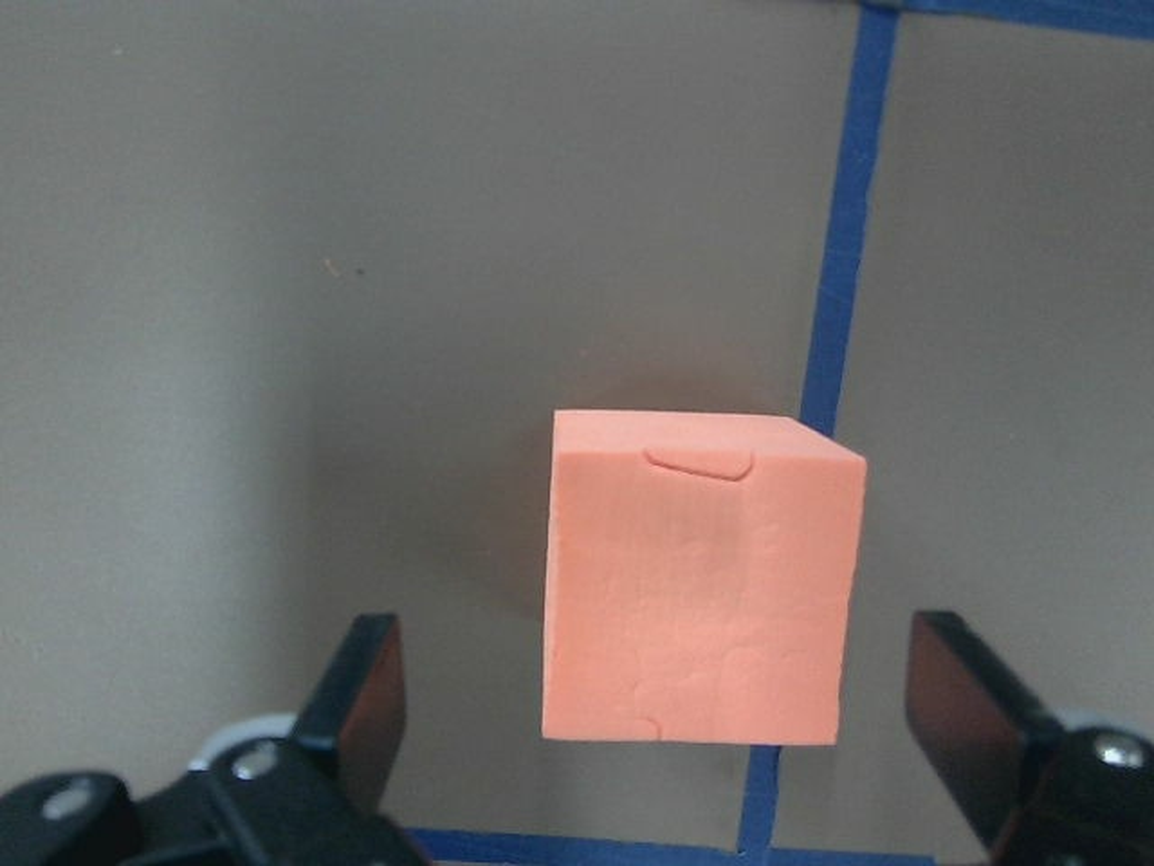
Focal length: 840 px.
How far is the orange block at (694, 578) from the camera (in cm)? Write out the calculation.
Actual size ~ 6.0 cm
Opposite edges: (546, 572), (849, 585)
Size in pixels = sqrt((849 - 546)**2 + (585 - 572)**2) = 303 px
Depth = focal length * actual size / size in pixels = 840 * 6.0 / 303 = 16.6 cm
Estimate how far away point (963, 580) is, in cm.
23.2
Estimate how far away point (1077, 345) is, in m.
0.222
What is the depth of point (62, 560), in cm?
22.3
